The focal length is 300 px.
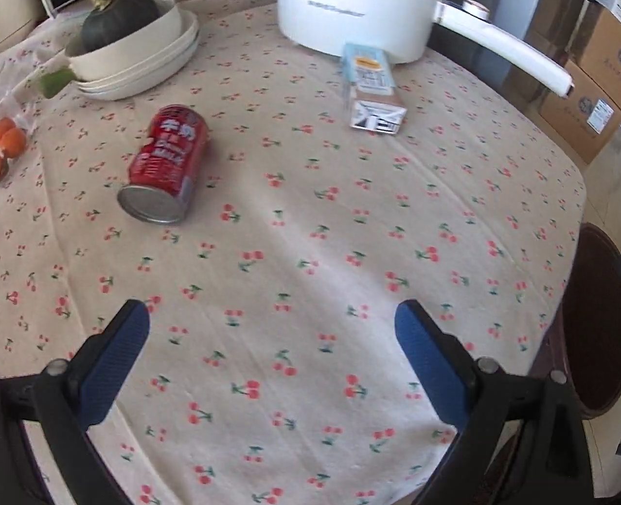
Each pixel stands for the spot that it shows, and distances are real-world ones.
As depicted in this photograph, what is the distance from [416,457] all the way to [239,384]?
0.402ft

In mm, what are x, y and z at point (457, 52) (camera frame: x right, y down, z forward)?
(304, -371, 434)

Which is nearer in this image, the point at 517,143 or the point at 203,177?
the point at 203,177

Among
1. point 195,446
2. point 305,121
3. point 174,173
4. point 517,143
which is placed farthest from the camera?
point 517,143

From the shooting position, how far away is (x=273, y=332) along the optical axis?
183 mm

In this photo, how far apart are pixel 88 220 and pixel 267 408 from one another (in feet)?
0.658

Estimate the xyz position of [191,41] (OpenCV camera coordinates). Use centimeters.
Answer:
(-12.8, -23.6, 25.5)

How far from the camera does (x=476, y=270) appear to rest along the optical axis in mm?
202

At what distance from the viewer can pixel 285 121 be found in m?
0.253

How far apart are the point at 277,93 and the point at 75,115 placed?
0.241 meters

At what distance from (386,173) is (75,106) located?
358mm

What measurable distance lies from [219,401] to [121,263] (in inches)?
4.74

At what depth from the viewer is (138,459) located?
0.439 feet

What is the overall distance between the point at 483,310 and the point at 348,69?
24.2 centimetres

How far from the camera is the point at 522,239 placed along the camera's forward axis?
0.219m

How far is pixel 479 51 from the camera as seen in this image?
0.396 metres

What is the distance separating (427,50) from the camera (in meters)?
0.366

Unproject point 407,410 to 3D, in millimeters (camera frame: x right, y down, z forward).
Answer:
(65, 102, 167)

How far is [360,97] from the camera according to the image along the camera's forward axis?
22.5 cm

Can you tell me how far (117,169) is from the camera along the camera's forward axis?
219 mm

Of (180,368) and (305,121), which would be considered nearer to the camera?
(180,368)

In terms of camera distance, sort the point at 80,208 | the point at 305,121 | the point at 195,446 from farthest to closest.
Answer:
1. the point at 305,121
2. the point at 80,208
3. the point at 195,446

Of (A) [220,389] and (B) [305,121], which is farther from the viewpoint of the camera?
(B) [305,121]
